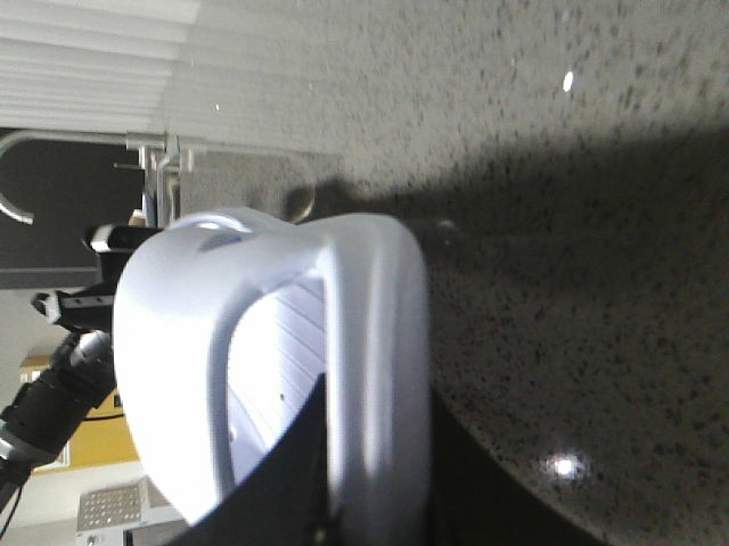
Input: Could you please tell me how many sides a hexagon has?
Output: A hexagon has six sides.
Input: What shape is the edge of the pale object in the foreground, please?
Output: Rounded and curved
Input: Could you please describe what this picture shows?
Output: A close-up, tilted view shows a smooth, pale object with a rounded rim and an opening, on or near a dark speckled surface, with black equipment and a patch of yellow in the background.
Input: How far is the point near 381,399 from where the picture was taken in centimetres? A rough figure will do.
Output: The camera is 8 centimeters from the point near 381,399.
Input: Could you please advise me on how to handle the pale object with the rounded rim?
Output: Grip it gently but securely, as its smooth surface could be slippery.
